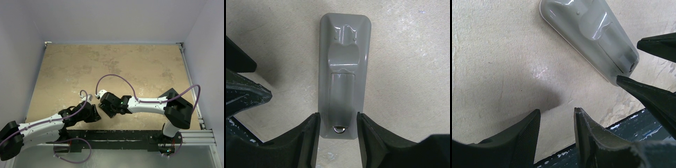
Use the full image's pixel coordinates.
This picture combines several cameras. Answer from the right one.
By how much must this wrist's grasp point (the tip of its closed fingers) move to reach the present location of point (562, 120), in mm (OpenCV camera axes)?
(4, 16, 24)

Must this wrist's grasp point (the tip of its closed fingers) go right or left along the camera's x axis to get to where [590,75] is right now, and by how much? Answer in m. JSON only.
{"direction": "right", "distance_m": 0.036}

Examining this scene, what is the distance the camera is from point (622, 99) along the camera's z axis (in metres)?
0.221

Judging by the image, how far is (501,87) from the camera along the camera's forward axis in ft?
0.412

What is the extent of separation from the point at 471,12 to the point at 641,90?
0.136 m

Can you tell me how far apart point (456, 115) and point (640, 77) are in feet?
0.758

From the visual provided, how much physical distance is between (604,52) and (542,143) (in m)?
0.118

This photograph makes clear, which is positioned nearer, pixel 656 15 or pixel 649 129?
pixel 656 15

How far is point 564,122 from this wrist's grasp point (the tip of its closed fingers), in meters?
0.033

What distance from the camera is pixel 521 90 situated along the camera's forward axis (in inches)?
5.34

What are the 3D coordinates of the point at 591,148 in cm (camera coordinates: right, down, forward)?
(1.3, 3.1, 7.0)

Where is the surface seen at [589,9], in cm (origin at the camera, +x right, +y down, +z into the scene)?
(2.0, -5.9, 11.9)

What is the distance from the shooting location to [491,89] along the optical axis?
12.2 cm

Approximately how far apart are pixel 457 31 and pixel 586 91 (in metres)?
0.132

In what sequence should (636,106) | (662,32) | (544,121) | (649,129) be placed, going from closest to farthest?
(544,121)
(662,32)
(636,106)
(649,129)

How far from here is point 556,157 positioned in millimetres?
184

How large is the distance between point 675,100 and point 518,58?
0.118 m

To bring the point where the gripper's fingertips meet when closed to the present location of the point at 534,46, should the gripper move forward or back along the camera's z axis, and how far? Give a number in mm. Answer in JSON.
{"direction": "back", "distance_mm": 19}

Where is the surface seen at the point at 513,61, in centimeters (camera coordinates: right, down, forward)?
(-4.1, -1.8, 12.4)

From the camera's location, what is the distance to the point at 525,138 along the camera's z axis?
0.088 meters

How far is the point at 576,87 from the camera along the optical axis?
16.7cm

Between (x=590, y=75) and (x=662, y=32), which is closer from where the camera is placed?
(x=590, y=75)

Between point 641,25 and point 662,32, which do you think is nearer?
point 641,25

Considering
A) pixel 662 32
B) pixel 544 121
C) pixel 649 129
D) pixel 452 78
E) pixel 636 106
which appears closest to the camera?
pixel 452 78

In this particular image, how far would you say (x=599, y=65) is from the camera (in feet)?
0.500

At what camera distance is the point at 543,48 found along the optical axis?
0.134 m

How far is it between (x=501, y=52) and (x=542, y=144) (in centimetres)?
10.7
